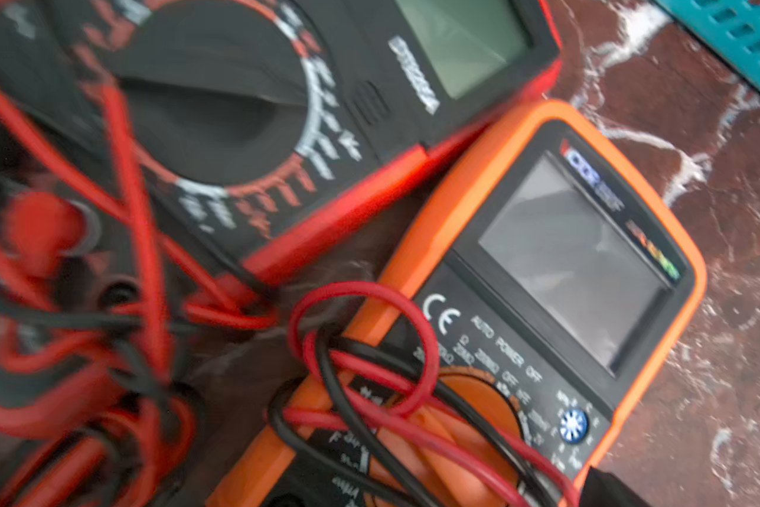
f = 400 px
The orange multimeter at pixel column 534, row 305 would end up on which side, right or left, if the picture were turned through 360°? right
If I poke the right side of the orange multimeter at pixel column 534, row 305, as seen in the image, does it move closer to the red-black meter at pixel column 293, row 66? yes
